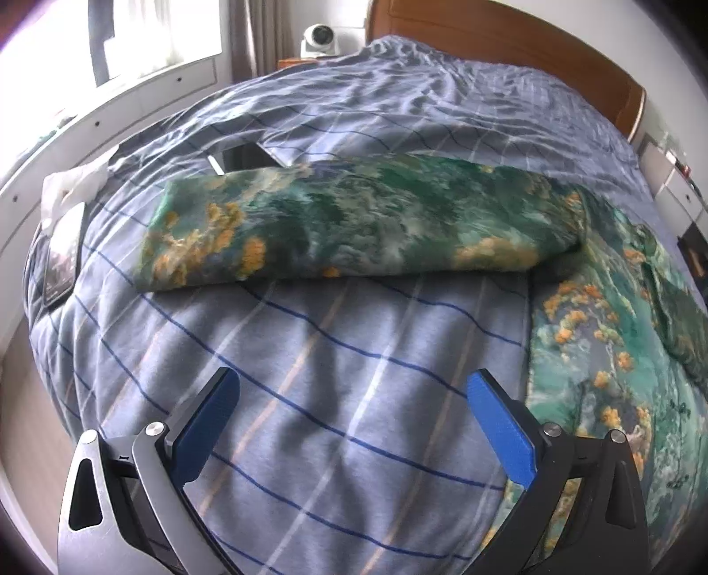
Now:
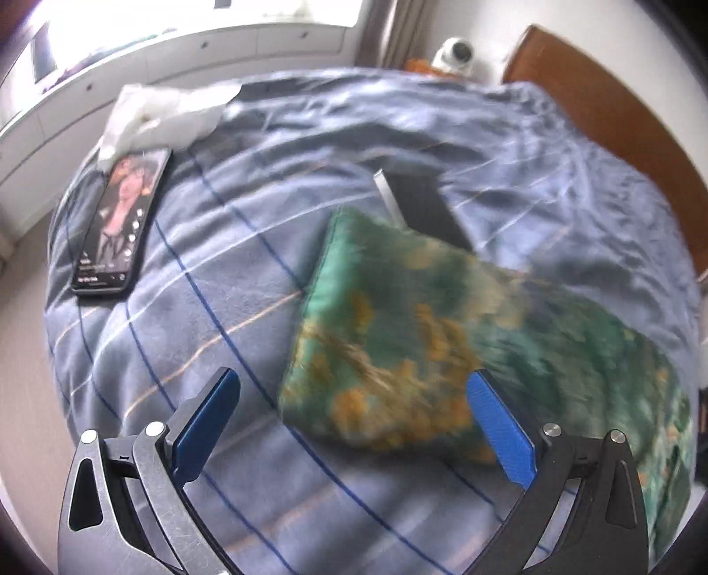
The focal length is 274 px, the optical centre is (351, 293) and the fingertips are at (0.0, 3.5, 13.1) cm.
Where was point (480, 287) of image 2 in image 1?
[263, 179]
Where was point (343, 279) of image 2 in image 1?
[162, 210]
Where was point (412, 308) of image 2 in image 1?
[205, 207]
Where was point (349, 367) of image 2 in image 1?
[163, 246]
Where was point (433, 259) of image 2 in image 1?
[227, 180]
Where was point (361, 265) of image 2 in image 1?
[174, 200]
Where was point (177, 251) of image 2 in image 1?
[95, 247]
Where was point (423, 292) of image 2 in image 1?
[215, 197]
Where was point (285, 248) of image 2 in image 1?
[144, 216]
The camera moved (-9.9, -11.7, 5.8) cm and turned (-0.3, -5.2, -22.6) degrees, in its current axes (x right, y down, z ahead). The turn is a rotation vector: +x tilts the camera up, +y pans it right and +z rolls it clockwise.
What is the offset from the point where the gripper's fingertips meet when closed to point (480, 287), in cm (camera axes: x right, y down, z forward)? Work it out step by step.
Match in image 1: (263, 179)
Lens distortion: too large to triangulate
Depth by eye ≈ 16.4 cm
Right of the camera ≈ 8.4 cm
Down from the camera ≈ -0.4 cm
Offset = (right, down, depth) - fingertips = (8.4, -0.4, 16.4) - (0.0, 3.5, 13.1) = (8.4, -3.9, 3.3) cm
Would the fingertips close on that exact spot? no
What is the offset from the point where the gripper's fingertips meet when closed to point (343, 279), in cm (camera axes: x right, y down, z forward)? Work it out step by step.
Match in image 1: (162, 210)
Lens distortion: too large to triangulate
Depth by eye ≈ 13.7 cm
Right of the camera = (x - centre x) · depth / focal length = (343 - 351) · 13.7 / 274 = -0.4 cm
Down from the camera = (y - centre y) · depth / focal length = (279 - 293) · 13.7 / 274 = -0.7 cm
Offset = (right, down, depth) - fingertips = (-0.4, -0.7, 13.7) - (0.0, 3.5, 13.1) = (-0.4, -4.2, 0.6) cm
Would the fingertips close on that exact spot? no
